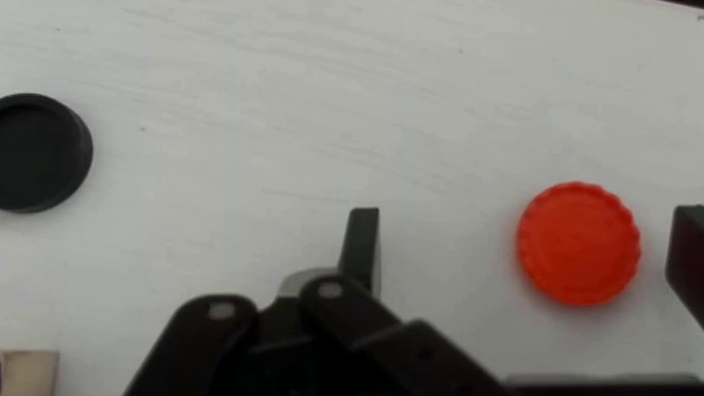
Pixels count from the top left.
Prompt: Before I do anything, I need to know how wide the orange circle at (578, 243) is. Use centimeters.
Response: 3.3 centimeters

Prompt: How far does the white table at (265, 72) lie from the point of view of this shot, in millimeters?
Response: 182 millimeters

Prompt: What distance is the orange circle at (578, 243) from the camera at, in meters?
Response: 0.168 meters

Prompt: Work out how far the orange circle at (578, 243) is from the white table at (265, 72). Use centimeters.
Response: 9.8 centimeters

